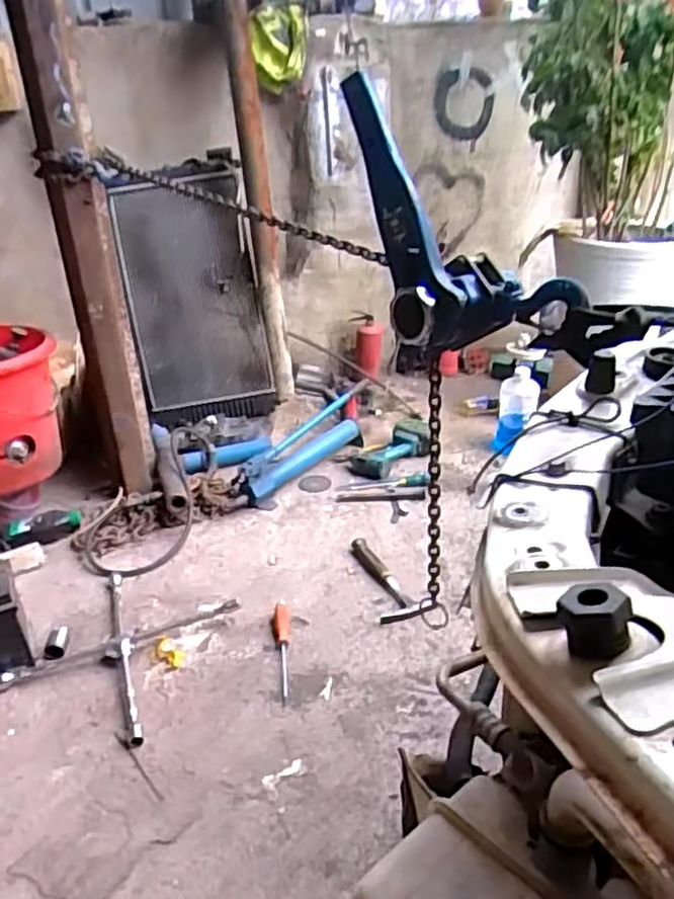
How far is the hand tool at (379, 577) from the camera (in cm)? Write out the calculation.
Opposite edges: (353, 540), (406, 607)
Actual size parallel to the image plane ≈ 20.4 cm
Size in the image = √((406 - 353)² + (607 - 540)²) = 85 px
Focal length ≈ 720 px
Depth = focal length · actual size / size in the image = 720 · 20.4 / 85 = 172.8 cm
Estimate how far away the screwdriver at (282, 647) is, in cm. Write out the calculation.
Opposite edges: (283, 603), (282, 705)
Actual size parallel to the image plane ≈ 21.3 cm
Size in the image = √((283 - 282)² + (705 - 603)²) = 102 px
Depth = focal length · actual size / size in the image = 720 · 21.3 / 102 = 150.4 cm
